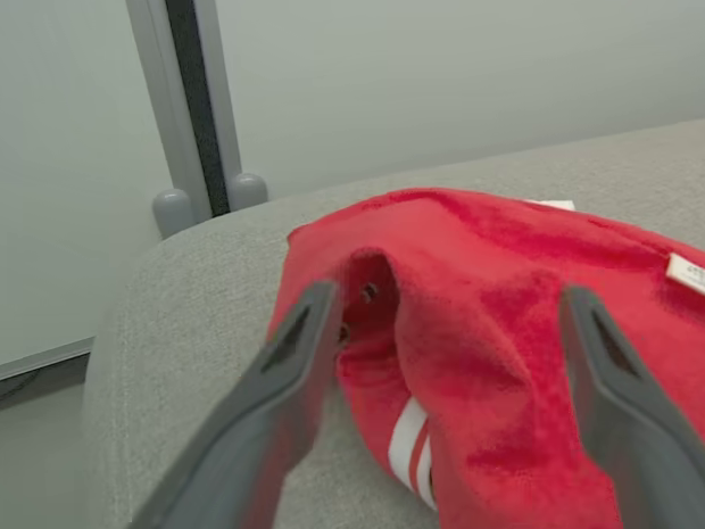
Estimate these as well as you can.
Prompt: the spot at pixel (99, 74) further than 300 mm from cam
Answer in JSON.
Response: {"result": true}

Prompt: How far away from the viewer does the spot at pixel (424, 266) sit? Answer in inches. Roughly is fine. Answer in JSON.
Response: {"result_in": 6}

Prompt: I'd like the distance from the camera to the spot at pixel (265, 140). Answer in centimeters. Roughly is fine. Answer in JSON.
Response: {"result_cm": 66}

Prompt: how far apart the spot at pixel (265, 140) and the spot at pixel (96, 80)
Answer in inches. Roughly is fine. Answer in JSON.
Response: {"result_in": 7}

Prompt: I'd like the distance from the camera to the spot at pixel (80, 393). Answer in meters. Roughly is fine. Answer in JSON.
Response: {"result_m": 0.75}

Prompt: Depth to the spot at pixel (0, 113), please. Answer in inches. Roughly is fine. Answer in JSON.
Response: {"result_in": 21}

